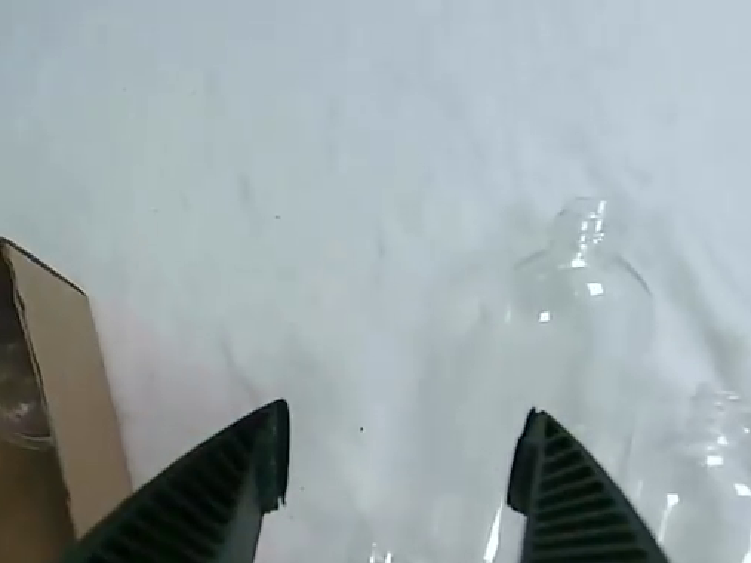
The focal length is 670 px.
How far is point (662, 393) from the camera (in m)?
0.212
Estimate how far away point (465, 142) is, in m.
0.252
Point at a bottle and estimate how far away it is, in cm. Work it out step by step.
Position in the image: (548, 334)
Edge pixels: (426, 370), (632, 415)
Size in the image = sqrt((632 - 426)**2 + (415 - 370)**2) = 211 px
True size ~ 6.6 cm
Depth = focal length * true size / size in the image = 670 * 6.6 / 211 = 21.0 cm
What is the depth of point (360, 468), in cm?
21.9
